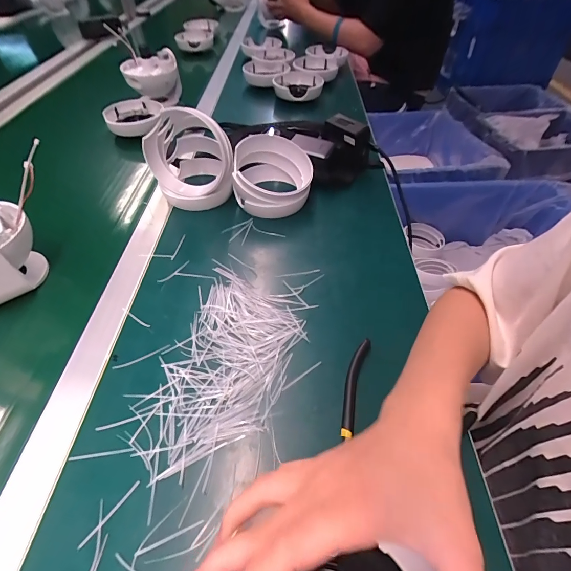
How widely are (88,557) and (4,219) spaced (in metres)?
0.39

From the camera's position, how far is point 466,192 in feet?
2.90

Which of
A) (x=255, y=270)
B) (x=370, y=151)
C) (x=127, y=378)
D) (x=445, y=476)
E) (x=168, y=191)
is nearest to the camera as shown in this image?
(x=445, y=476)

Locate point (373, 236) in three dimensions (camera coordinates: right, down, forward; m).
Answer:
(0.122, -0.068, 0.461)

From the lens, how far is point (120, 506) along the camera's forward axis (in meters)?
0.26

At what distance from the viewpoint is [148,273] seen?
0.42 m

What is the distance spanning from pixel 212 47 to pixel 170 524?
128.5 cm

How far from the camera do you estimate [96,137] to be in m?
1.04

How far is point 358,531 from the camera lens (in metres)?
0.15

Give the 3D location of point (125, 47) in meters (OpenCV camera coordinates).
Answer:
(-0.367, -0.545, 0.759)

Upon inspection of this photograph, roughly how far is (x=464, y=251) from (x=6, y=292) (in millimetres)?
1037

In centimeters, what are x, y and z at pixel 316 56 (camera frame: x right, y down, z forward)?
(8.9, -64.9, 93.9)

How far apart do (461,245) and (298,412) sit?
866 millimetres

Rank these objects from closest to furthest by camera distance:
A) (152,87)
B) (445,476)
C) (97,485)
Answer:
(445,476) < (97,485) < (152,87)

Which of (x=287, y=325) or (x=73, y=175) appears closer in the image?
(x=287, y=325)

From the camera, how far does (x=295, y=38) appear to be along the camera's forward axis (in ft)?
4.43

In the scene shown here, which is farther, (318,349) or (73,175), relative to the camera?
(73,175)

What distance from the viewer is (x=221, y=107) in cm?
80.2

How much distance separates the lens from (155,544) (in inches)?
9.47

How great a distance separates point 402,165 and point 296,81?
674 mm

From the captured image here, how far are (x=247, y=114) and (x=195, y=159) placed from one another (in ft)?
1.04

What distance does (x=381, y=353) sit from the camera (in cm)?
33.7

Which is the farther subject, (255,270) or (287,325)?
(255,270)
